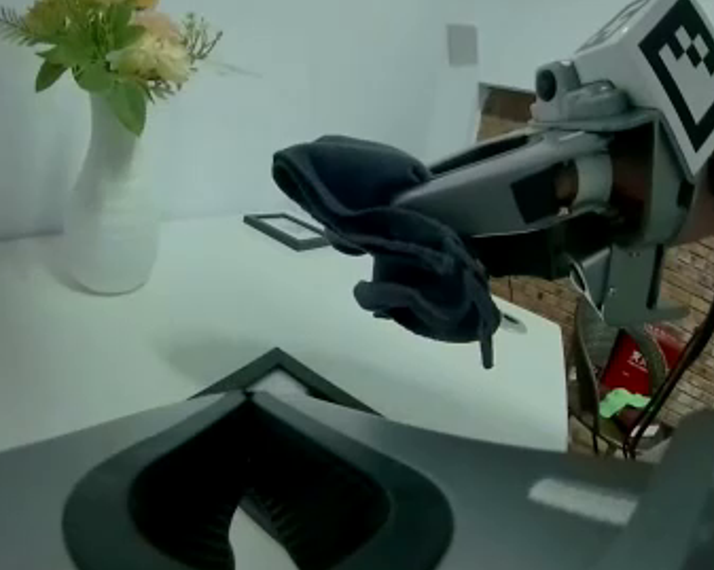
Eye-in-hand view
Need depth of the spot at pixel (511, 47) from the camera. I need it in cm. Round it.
Around 139 centimetres.
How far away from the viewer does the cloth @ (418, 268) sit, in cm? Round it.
Around 15 centimetres.
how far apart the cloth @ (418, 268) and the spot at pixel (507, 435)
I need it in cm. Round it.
Around 21 centimetres.
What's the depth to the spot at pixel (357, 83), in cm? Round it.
Around 82 centimetres.
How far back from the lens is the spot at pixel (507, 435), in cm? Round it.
Around 27 centimetres.
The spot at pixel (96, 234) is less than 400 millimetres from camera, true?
Yes.
